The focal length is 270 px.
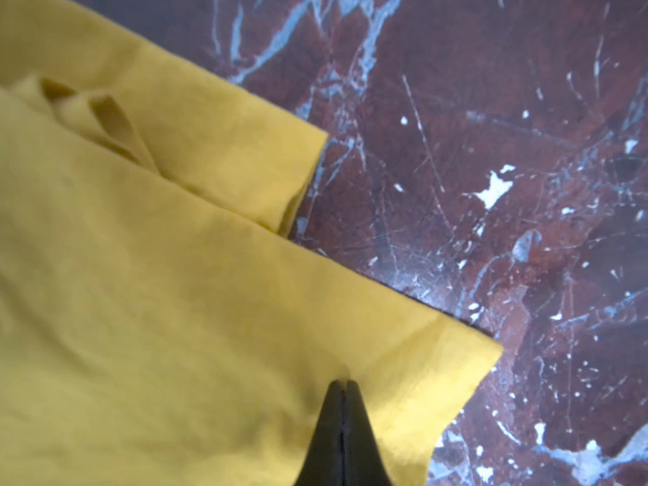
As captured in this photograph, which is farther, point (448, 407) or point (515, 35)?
point (448, 407)

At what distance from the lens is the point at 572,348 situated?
0.334 ft

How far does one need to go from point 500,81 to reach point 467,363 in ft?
0.293

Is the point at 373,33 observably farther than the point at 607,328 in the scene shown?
No

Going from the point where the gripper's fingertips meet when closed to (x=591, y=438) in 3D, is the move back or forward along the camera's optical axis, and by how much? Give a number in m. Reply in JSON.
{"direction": "forward", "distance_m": 0.018}

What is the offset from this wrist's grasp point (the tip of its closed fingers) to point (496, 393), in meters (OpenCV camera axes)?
(0.062, 0.005, 0.009)

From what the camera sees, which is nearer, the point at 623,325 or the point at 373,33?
the point at 373,33

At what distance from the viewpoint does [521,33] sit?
0.256 feet

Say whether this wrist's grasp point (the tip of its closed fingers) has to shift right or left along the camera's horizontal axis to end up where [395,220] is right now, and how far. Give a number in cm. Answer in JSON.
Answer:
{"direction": "right", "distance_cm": 1.7}

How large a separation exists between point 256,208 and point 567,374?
0.135m

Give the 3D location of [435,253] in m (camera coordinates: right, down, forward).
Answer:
(0.038, 0.003, 0.090)

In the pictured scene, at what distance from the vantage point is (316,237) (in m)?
0.087

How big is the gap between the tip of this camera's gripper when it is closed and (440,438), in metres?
0.047

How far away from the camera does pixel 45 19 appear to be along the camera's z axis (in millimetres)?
70

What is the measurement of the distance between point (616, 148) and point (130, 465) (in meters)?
0.187

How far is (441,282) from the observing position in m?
0.093

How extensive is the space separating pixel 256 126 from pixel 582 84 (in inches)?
4.11

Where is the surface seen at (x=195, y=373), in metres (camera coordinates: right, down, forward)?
(-0.037, 0.035, 0.082)

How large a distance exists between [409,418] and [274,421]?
0.048 m

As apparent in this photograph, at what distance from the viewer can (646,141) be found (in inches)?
3.41

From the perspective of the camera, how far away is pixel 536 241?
92 millimetres

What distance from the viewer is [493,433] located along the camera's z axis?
107 mm

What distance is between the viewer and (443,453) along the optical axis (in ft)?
0.353

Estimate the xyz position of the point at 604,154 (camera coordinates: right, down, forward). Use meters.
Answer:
(0.097, -0.029, 0.087)

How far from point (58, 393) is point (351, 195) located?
0.317 feet
